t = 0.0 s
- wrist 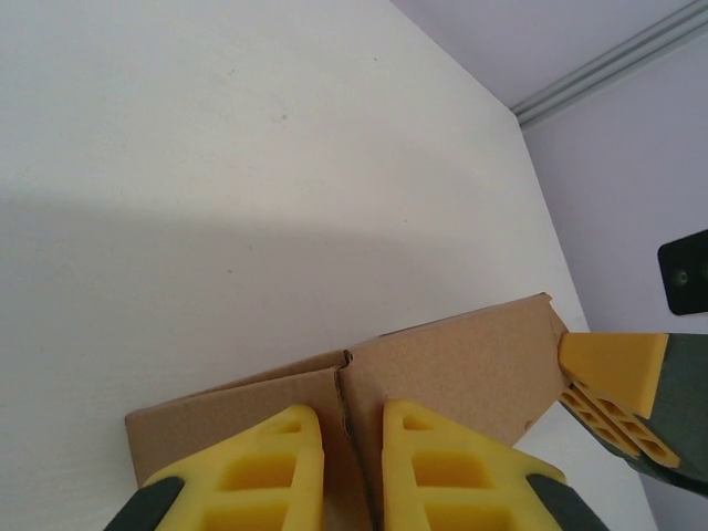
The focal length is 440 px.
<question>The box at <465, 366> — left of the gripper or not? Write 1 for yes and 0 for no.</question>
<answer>0</answer>
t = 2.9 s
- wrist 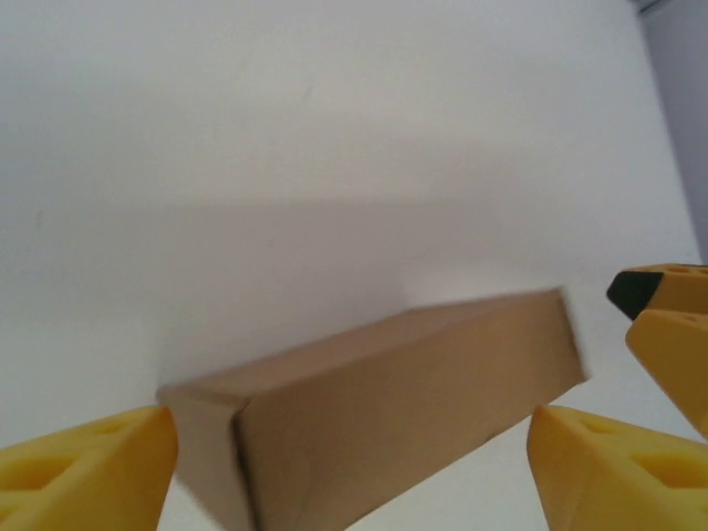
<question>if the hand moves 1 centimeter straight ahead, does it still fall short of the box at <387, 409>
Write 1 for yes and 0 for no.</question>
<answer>1</answer>
